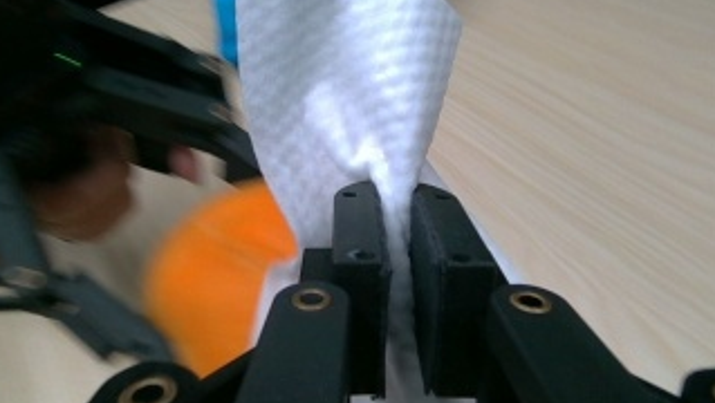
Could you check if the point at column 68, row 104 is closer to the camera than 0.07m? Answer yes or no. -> no
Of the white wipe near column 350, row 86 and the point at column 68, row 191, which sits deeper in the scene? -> point at column 68, row 191
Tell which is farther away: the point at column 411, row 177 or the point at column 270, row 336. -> point at column 411, row 177
